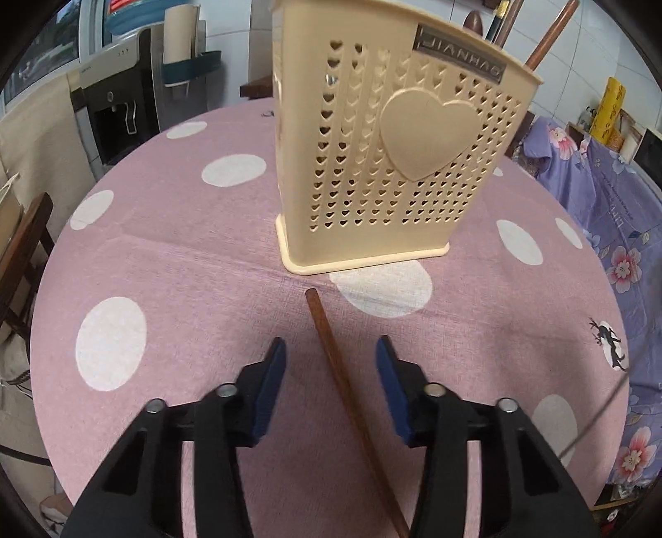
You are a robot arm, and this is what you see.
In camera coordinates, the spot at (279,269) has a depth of 16.4 cm.
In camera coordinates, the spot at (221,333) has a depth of 13.3 cm.
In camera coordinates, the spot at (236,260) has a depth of 16.5 cm.
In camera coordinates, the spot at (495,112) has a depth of 8.9 cm.
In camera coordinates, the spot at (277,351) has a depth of 10.2 cm.
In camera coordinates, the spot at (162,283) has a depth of 14.6 cm.
